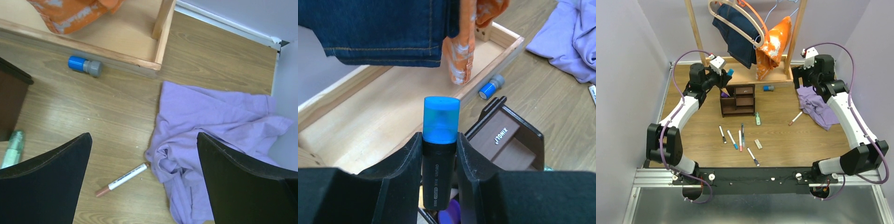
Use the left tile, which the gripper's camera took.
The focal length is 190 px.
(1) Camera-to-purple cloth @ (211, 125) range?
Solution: 16.4 in.
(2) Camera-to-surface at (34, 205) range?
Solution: 3.0 in.
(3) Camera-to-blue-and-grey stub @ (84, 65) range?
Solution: 15.2 in.
